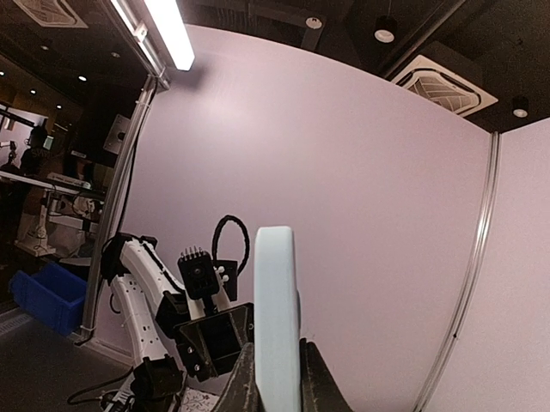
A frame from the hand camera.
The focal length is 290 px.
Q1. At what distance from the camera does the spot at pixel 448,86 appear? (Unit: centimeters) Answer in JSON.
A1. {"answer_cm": 248.2}

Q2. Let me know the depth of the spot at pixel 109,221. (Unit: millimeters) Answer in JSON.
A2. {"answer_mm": 650}

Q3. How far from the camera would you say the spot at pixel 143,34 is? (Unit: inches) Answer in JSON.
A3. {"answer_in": 17.7}

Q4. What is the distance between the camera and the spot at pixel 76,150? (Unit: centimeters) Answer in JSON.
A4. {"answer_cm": 67.6}

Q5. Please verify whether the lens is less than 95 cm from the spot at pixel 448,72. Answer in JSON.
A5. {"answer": false}

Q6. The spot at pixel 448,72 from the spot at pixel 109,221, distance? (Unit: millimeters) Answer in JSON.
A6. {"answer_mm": 2943}

